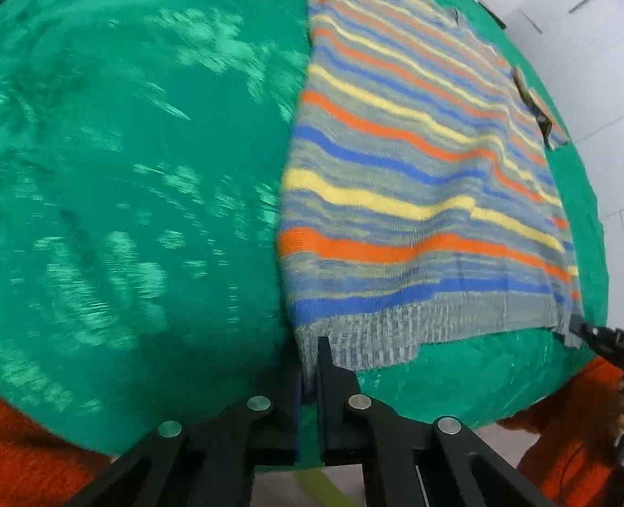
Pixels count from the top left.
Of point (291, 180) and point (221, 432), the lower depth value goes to point (221, 432).
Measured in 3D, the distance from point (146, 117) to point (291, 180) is 8.9 centimeters.
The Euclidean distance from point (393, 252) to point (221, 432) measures 11.7 centimeters.
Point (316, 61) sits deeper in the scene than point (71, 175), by 6.4 centimeters.
